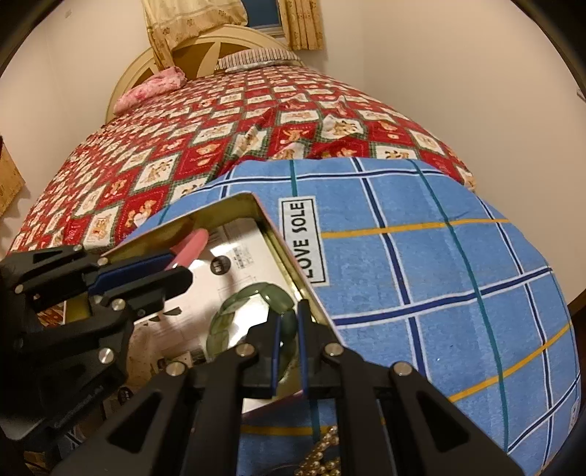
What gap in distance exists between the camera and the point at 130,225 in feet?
0.901

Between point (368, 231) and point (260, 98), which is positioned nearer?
point (368, 231)

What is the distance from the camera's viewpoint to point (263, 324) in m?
0.097

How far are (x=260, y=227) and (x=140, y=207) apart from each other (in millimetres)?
221

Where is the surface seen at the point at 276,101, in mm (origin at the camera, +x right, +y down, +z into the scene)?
(-26, -415, 525)

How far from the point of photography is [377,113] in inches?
16.23

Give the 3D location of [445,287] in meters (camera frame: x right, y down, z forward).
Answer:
(0.133, 0.031, 0.150)

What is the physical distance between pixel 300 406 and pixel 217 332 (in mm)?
74

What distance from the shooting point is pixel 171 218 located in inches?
8.93

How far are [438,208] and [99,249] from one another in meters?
0.472

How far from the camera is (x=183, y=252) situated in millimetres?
130

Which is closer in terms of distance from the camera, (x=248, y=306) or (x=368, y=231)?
(x=248, y=306)

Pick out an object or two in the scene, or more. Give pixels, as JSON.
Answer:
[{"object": "green bangle", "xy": [253, 304]}]

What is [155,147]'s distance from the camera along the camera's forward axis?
400mm

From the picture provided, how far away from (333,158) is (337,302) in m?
0.182

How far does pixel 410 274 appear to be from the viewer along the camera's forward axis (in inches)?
6.45

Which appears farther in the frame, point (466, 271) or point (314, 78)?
point (314, 78)

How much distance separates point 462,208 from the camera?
0.189 m
